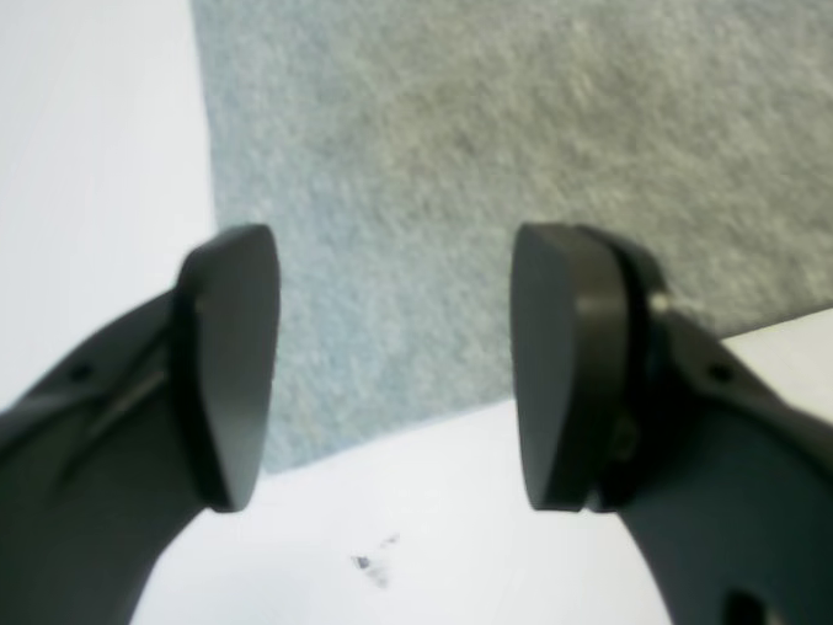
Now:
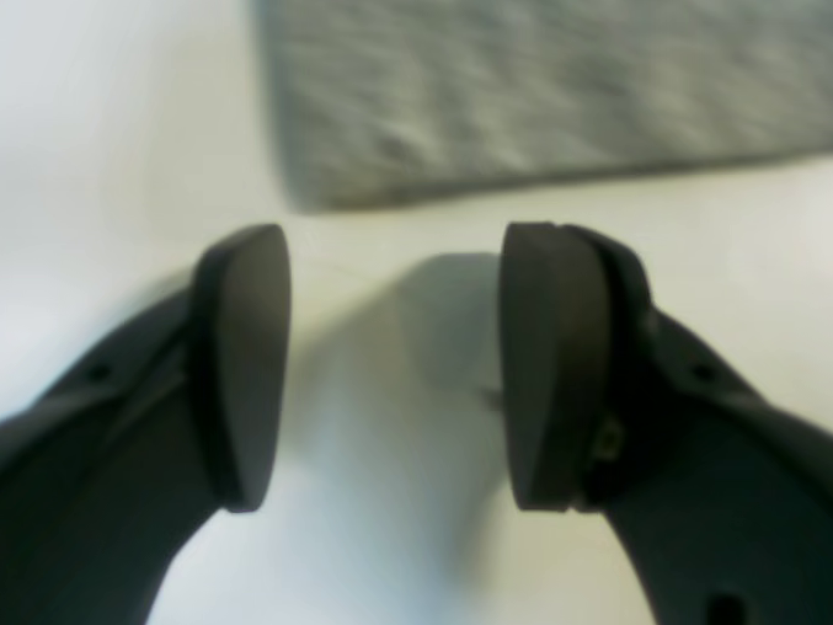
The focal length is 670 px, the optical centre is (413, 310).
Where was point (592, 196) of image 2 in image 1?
[398, 440]
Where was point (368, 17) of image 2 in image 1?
[286, 371]
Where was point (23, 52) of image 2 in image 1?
hidden
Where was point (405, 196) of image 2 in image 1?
[310, 457]
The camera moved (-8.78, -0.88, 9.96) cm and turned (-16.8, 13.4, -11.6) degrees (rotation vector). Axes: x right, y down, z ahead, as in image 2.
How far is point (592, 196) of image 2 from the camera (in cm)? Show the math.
Same point in image 1: (398, 440)
Lens distortion: small
Corrected for the turn = (398, 440) rotated by (16.8, -13.4, 11.6) degrees = (232, 221)
Disparity in x = 232 - 592 = -360 px
Pixels from centre = 232 - 413 = -181 px
Depth = (focal length * move right - pixels from centre * move ahead) / disparity = (670 * (-8.78) - (-181) * 9.96) / (-360) = (-5882.6 - (-1802.76)) / (-360) = -4079.84 / (-360) = 11.3 cm
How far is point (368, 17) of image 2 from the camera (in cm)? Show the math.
Same point in image 1: (286, 371)
Lens distortion: small
Corrected for the turn = (286, 371) rotated by (16.8, -13.4, 11.6) degrees = (118, 123)
Disparity in x = 118 - 368 = -250 px
Pixels from centre = 118 - 413 = -295 px
Depth = (focal length * move right - pixels from centre * move ahead) / disparity = (670 * (-8.78) - (-295) * 9.96) / (-250) = (-5882.6 - (-2938.2)) / (-250) = -2944.4 / (-250) = 11.8 cm
